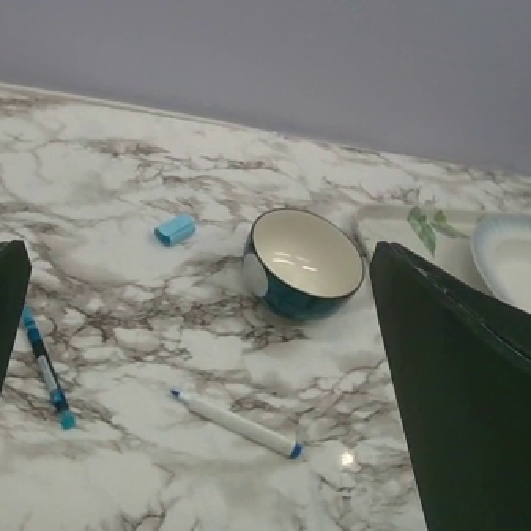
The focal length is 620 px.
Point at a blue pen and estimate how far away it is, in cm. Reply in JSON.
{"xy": [57, 396], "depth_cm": 45.6}
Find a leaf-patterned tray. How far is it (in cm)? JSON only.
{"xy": [435, 233], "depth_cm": 76.4}
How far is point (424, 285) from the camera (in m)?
0.113
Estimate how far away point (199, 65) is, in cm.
77.1
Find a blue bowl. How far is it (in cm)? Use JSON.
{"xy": [303, 268], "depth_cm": 61.7}
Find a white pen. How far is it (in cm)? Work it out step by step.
Position in the image: (218, 415)
Opposite edges: (172, 394), (300, 453)
Size in pixels = √((300 - 172)² + (453 - 394)²) = 141 px
Physical size ≈ 11.0 cm
Distance from the camera = focal length · physical size / size in pixels = 620 · 11.0 / 141 = 48.4 cm
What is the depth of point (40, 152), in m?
0.664
